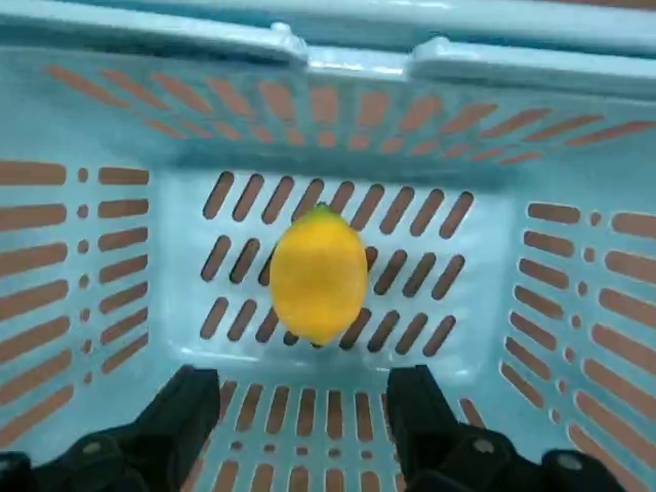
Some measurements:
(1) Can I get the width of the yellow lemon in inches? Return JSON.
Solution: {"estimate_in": 2.8}
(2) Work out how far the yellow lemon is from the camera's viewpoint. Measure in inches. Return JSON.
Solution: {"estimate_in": 9.5}
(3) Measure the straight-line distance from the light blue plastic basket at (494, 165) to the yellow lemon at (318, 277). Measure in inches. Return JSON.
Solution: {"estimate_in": 5.6}
